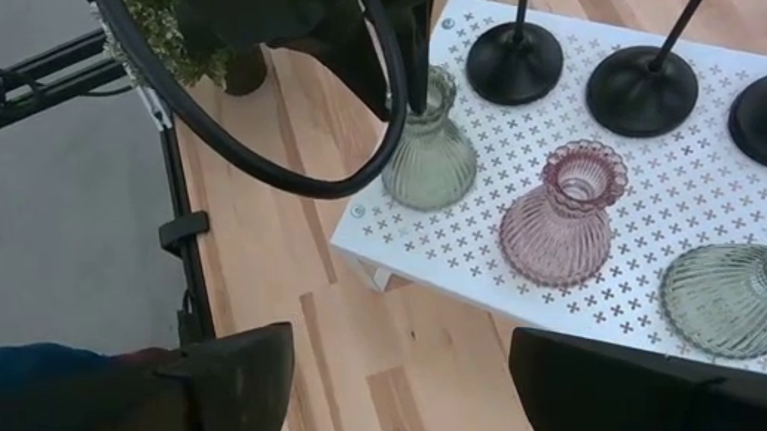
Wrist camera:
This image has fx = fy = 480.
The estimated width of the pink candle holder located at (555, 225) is 5.5 centimetres.
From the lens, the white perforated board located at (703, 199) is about 30.6 centimetres away.
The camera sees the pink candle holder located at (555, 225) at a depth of 27.5 centimetres.
